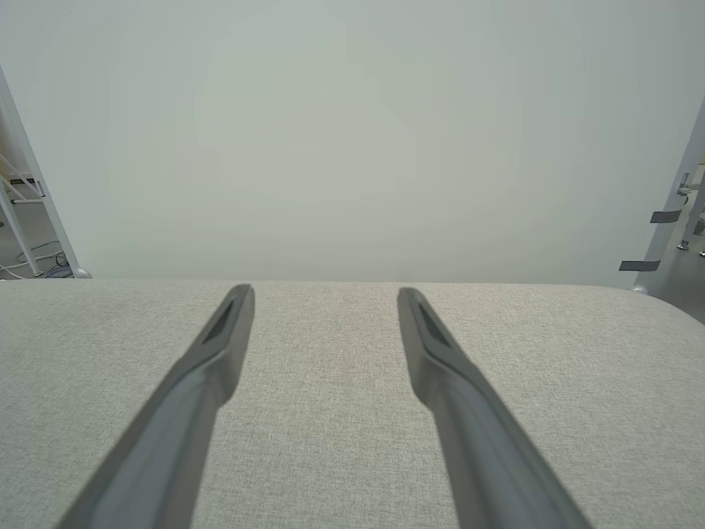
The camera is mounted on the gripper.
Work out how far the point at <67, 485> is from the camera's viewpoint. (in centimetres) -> 22.4 cm
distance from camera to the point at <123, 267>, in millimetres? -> 773 mm
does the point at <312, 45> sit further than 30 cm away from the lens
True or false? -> true
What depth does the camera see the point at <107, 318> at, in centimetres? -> 39.5 cm
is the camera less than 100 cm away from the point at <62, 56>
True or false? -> true
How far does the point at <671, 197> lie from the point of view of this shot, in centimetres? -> 61.8 cm
